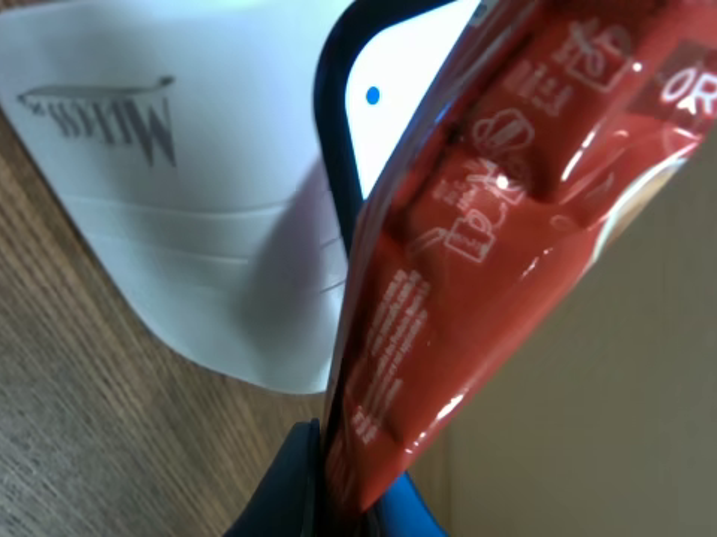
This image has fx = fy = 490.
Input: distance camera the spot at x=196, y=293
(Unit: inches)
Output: It's about 3.8 in away.
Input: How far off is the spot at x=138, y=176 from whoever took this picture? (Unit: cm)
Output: The depth is 8.1 cm.
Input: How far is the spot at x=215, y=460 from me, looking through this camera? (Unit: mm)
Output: 174 mm or so.
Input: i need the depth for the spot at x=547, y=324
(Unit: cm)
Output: I'd say 26.6 cm.
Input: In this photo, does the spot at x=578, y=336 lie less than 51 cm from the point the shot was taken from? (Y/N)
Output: Y.
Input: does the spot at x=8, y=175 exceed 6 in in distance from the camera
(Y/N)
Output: N.
